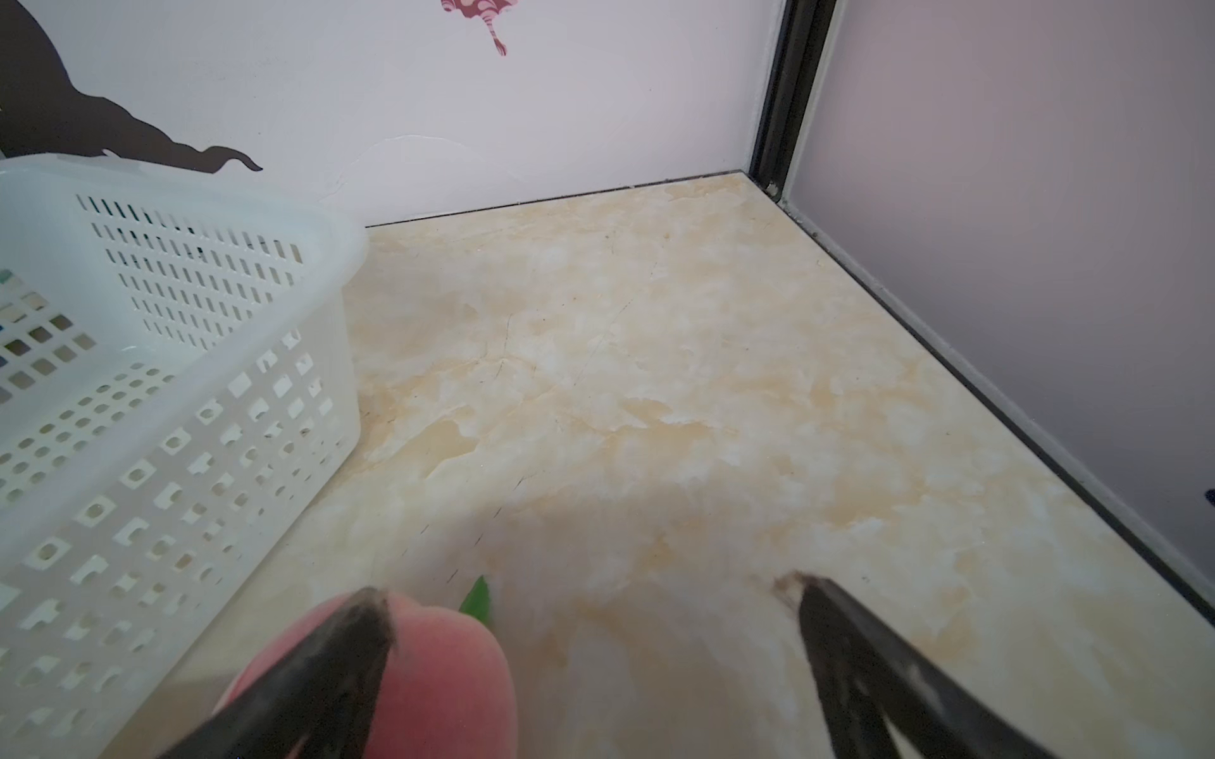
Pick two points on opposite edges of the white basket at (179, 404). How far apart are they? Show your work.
True size ≈ 19.9 cm
Edges: (183, 171), (183, 653)
Size in pixels = 653 − 171 = 482 px
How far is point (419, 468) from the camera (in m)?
0.216
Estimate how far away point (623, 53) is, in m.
0.381
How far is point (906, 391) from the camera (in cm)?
24.2
